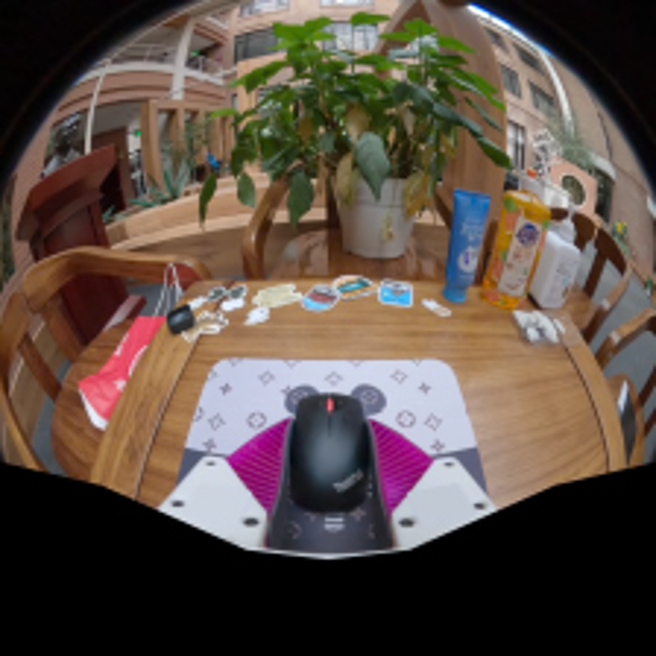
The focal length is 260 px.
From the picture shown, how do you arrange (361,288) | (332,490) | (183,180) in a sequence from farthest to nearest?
(183,180) > (361,288) > (332,490)

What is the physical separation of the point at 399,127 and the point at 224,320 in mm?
745

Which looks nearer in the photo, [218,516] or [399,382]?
[218,516]

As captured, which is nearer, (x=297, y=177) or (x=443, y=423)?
(x=443, y=423)

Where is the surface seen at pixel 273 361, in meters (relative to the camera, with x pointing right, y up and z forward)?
(-0.057, -0.036, 0.263)

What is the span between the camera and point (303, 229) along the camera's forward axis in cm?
128.4

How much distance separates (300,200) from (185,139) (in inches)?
235.49

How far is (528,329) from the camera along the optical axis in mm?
276

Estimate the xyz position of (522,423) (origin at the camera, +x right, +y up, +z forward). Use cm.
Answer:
(19.7, -9.8, 18.8)

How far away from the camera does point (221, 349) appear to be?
27.9cm

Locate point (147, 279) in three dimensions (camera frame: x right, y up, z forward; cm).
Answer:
(-46.4, 12.2, 52.9)

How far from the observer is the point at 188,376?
0.248 m

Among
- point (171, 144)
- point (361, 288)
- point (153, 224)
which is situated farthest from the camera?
point (171, 144)

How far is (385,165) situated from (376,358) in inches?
16.46

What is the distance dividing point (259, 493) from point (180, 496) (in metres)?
0.032

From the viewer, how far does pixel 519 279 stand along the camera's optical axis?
293 millimetres

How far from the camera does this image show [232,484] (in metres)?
0.082

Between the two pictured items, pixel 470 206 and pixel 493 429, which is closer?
pixel 493 429

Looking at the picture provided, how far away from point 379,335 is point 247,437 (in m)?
0.181

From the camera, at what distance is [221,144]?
4.794 metres

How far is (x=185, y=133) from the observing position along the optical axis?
372.2 centimetres

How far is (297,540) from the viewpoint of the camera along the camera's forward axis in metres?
0.131

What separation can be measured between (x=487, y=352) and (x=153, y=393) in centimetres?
38.7
